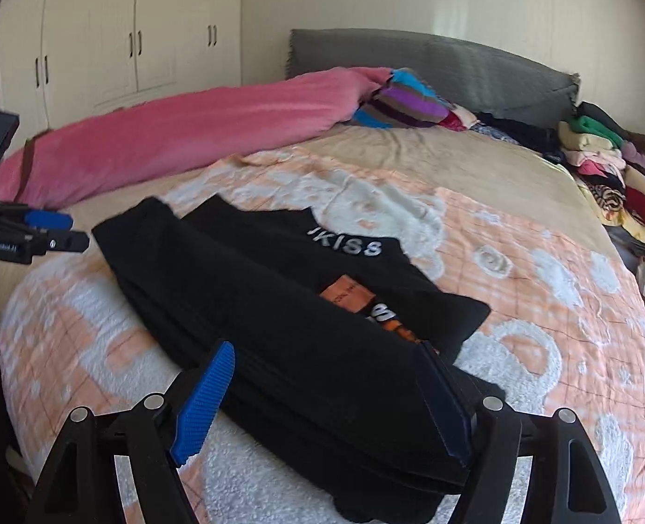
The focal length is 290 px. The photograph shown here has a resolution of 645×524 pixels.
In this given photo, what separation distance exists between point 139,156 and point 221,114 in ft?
0.767

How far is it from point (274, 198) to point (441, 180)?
15.10 inches

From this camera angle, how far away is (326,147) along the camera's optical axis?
29.64 inches

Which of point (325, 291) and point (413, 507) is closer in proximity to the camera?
point (413, 507)

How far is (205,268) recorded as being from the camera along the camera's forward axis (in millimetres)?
248

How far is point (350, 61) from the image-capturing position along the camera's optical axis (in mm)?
1686

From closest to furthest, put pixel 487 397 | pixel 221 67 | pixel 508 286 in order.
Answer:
pixel 487 397, pixel 508 286, pixel 221 67

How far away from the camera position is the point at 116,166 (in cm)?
52.1

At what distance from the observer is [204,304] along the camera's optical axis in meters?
0.229

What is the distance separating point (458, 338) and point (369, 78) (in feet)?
4.585

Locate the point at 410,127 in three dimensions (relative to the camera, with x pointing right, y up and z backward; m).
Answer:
(0.380, 0.584, -1.100)

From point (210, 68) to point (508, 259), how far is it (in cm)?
281.7

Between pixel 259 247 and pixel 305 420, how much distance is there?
0.206m

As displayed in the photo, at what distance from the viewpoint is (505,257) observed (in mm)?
347

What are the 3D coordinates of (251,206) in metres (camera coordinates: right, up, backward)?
(-0.114, 0.090, -0.450)

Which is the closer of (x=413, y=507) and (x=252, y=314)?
(x=413, y=507)

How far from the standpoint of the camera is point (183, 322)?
22.6 cm

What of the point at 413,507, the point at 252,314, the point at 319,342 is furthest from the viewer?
the point at 252,314

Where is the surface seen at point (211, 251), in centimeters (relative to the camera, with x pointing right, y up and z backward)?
(-10.6, 1.0, -25.9)

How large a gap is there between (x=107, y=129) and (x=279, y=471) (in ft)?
2.531

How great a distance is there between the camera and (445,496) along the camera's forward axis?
0.127 meters

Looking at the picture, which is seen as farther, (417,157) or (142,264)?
(417,157)

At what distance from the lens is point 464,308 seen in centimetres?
23.1
